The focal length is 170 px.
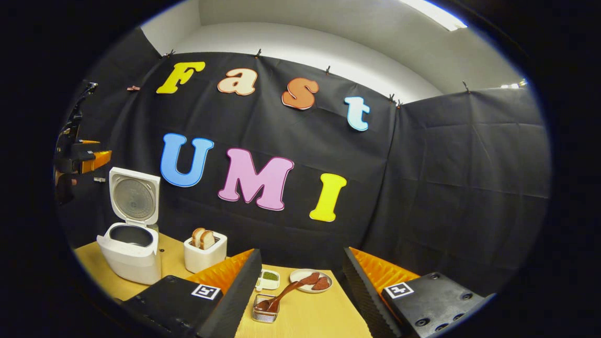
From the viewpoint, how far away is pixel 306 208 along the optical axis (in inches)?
35.40

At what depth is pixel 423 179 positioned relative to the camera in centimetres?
77.0

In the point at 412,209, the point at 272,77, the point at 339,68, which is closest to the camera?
the point at 412,209

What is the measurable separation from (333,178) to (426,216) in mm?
585

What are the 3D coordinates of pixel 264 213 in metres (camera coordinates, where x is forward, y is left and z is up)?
(0.848, 0.188, -0.266)

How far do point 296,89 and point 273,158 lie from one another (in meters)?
0.53

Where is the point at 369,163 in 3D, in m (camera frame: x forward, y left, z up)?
(1.024, -0.445, 0.043)

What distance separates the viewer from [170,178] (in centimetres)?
73.1

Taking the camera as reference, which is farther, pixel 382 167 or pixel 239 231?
pixel 382 167

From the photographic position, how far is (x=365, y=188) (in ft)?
3.27

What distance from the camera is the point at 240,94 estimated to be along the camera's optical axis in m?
0.86

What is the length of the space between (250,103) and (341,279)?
142.8 cm

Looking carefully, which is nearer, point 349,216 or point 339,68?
point 349,216

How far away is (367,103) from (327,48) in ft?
2.98

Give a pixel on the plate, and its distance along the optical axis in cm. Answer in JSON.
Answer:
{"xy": [299, 276], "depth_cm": 63.3}

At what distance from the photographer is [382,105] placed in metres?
1.15

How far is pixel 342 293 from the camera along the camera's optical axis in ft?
1.69

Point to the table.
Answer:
[306,328]

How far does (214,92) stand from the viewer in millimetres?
820
